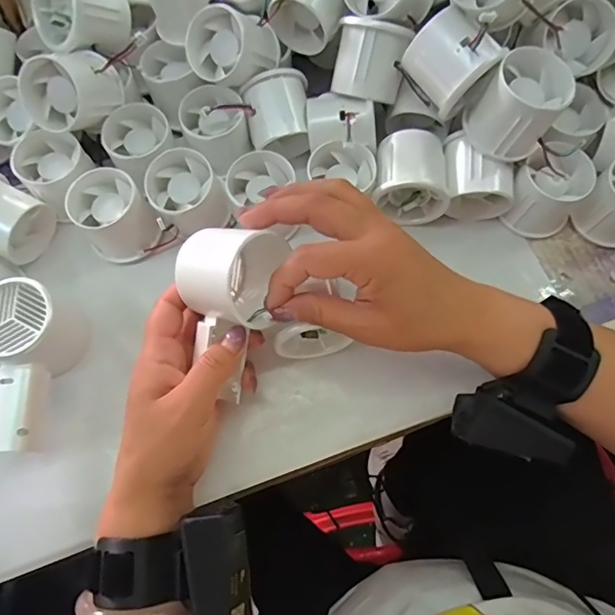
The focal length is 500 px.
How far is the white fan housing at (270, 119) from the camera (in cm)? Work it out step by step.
Opposite edges: (288, 67), (288, 159)
True size ≈ 7.3 cm
Size in pixels = 159 - 67 = 92 px
Depth = focal length · true size / size in pixels = 500 · 7.3 / 92 = 39.7 cm
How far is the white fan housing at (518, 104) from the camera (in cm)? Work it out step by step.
Opposite edges: (554, 54), (477, 151)
True size ≈ 8.6 cm
Size in pixels = √((554 - 477)² + (151 - 54)²) = 124 px
Depth = focal length · true size / size in pixels = 500 · 8.6 / 124 = 34.7 cm
